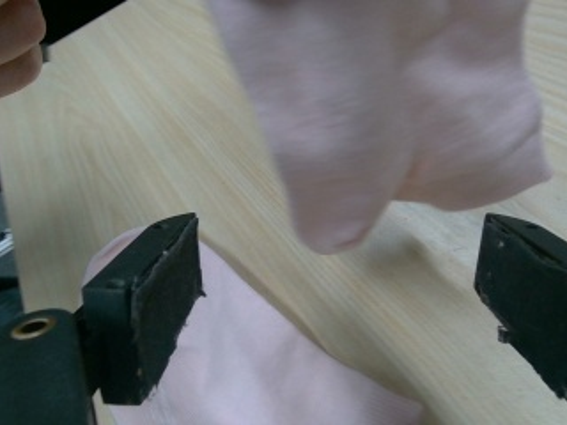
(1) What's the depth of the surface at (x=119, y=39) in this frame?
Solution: Roughly 39.7 cm from the viewpoint.
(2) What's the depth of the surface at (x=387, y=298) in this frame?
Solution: Roughly 16.4 cm from the viewpoint.
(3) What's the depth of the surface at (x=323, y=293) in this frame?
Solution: Roughly 17.5 cm from the viewpoint.
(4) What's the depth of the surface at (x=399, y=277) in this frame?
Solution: Roughly 16.8 cm from the viewpoint.
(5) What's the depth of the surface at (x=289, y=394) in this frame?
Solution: Roughly 15.1 cm from the viewpoint.
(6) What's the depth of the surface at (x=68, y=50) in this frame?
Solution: Roughly 42.4 cm from the viewpoint.
